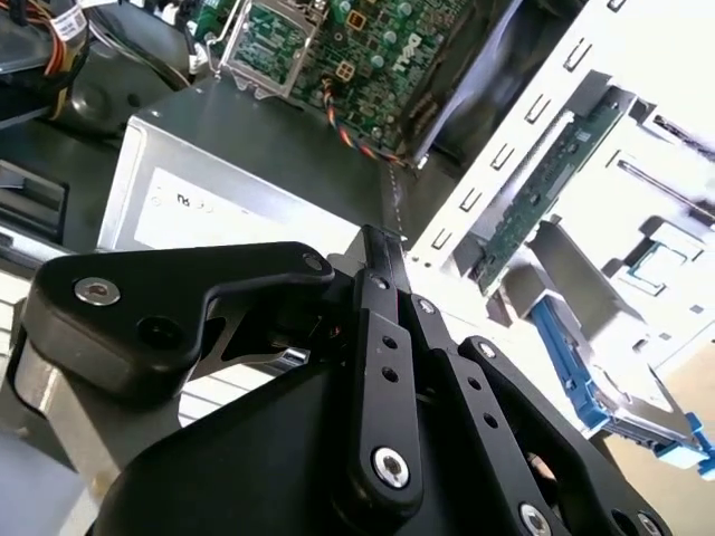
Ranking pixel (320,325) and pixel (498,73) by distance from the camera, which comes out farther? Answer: pixel (498,73)
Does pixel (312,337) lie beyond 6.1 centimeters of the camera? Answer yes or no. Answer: Yes.
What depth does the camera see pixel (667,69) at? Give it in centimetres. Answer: 31.8
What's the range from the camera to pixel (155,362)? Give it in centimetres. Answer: 6.4
